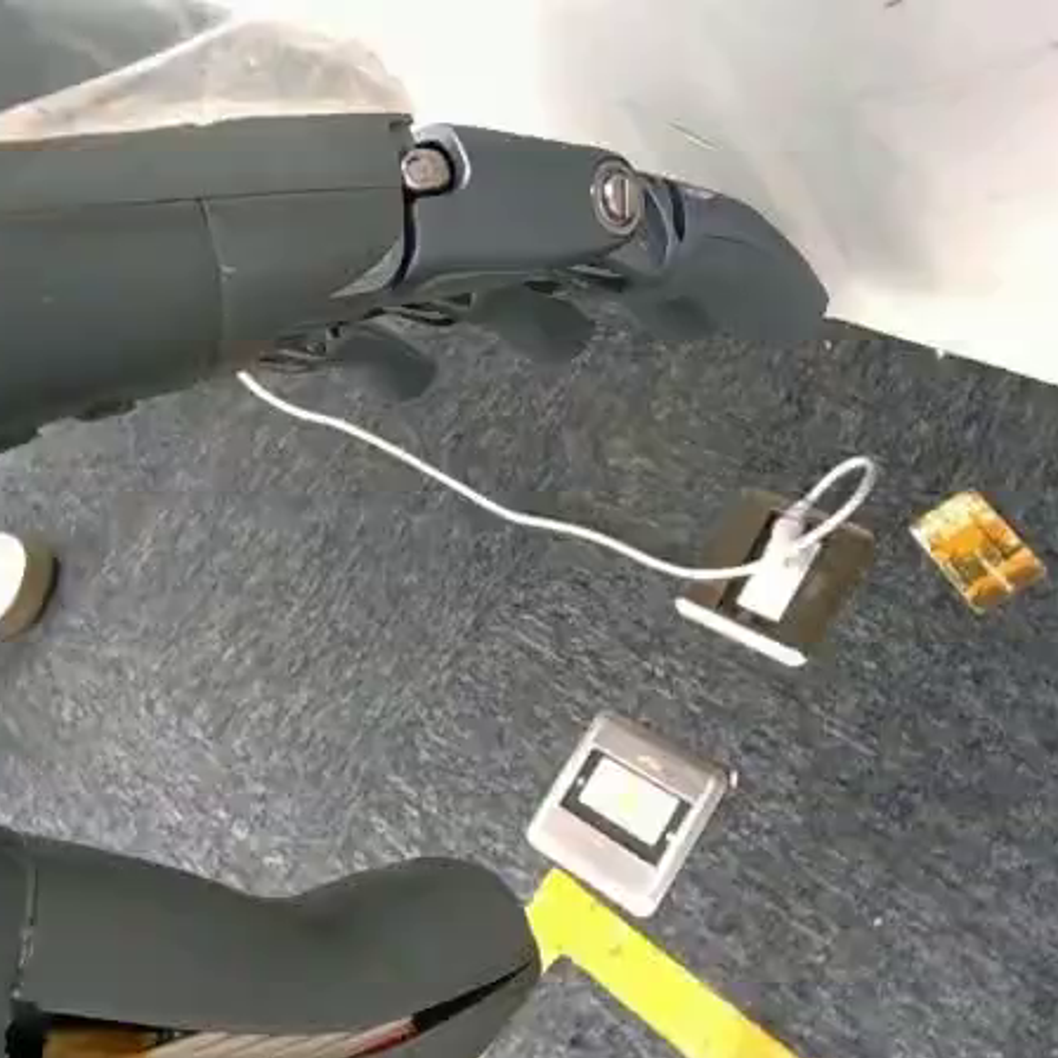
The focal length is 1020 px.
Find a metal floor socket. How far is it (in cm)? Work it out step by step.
Pixel: (622, 815)
Endpoints: (583, 881), (667, 745)
Apparent span = sqrt((667 - 583)**2 + (881 - 745)**2) = 160 px
Physical span ~ 10.2 cm
Depth = focal length * physical span / apparent span = 1020 * 10.2 / 160 = 65.0 cm
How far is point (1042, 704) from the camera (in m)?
0.576
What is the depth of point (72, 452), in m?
1.083
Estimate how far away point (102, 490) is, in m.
1.028
